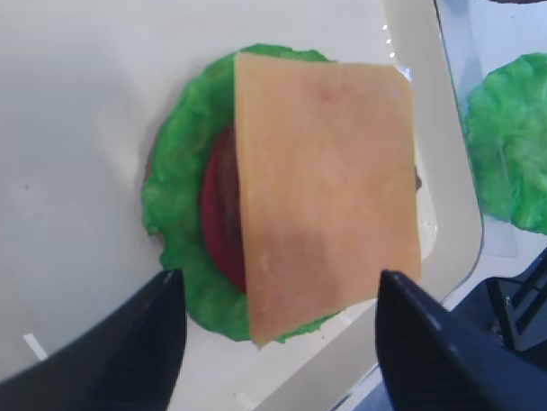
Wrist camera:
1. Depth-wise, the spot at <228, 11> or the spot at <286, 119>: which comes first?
the spot at <286, 119>
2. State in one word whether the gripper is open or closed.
Open
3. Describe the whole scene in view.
A stack of what look like toy sandwich pieces sits on a pale surface, with a flat tan-orange square on top of a dark red round piece and a ruffled green piece. Another ruffled green piece lies at the right, and two dark, blurry gripper fingers show at the bottom.
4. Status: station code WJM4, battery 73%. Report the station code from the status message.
The station code is WJM4.
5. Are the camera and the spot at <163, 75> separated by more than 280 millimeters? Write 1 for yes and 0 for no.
0
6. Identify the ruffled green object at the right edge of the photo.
It looks like a piece of toy lettuce.
